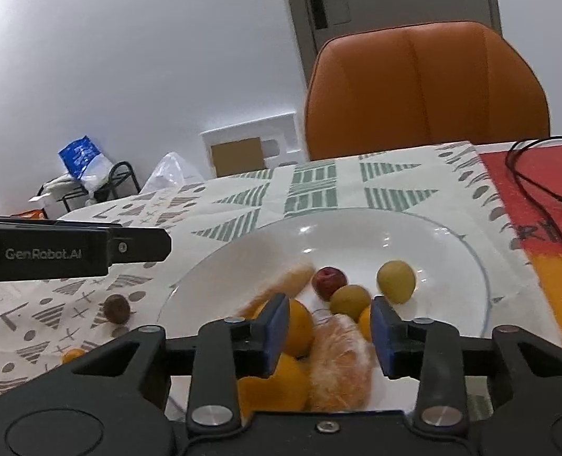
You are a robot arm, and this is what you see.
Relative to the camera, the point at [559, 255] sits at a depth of 250 mm.
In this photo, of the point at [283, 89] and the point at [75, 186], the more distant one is the point at [75, 186].
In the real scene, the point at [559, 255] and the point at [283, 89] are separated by 1574 mm, point to point.
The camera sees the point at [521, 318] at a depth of 195 mm.
